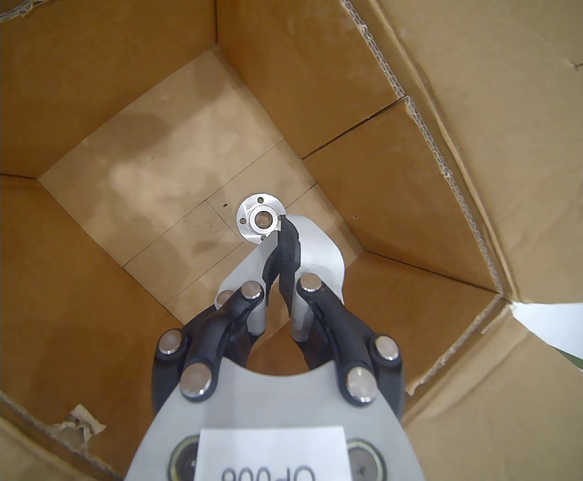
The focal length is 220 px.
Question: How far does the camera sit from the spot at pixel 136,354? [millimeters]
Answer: Approximately 161 mm

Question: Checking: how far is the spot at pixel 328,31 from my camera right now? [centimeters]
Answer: Approximately 10.7 cm

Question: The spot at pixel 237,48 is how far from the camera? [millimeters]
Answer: Approximately 189 mm

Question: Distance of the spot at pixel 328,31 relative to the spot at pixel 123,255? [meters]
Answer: Approximately 0.254 m

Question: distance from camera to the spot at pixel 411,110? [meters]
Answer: Approximately 0.102 m

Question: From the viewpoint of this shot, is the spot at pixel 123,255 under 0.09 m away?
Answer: No

